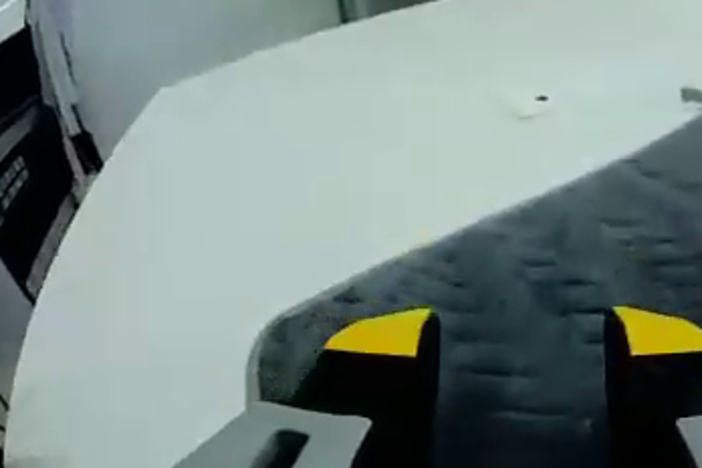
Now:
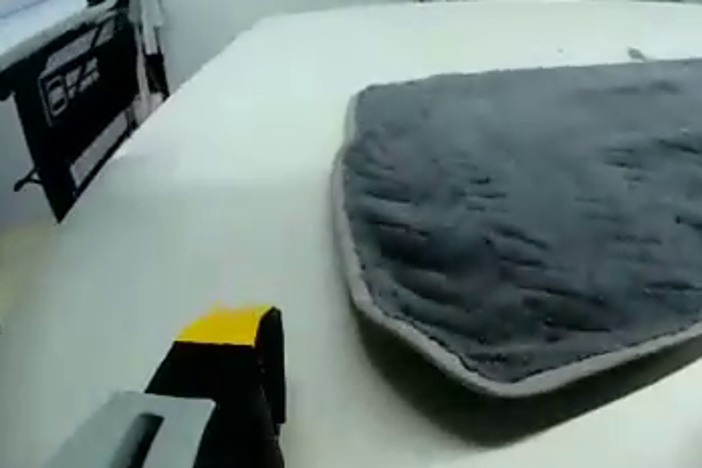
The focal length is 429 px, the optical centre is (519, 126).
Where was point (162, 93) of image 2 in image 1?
[97, 172]
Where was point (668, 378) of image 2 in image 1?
out of view
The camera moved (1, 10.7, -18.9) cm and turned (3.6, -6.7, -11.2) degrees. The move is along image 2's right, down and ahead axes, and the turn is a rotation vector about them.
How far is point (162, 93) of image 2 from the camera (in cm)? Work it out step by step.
Match in image 1: (97, 172)
Lens distortion: too large to triangulate
Depth by eye: about 186.6 cm
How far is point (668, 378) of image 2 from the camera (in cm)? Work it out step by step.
Match in image 1: out of view, so can't triangulate
Depth by eye: about 12.5 cm
